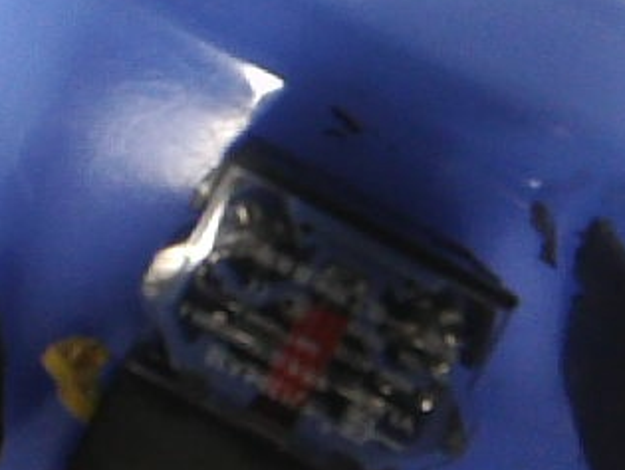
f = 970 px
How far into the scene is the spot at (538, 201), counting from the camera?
0.126 m
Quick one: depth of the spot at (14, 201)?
0.132 m
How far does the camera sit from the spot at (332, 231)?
0.103 m
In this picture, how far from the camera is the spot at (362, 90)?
0.119 m
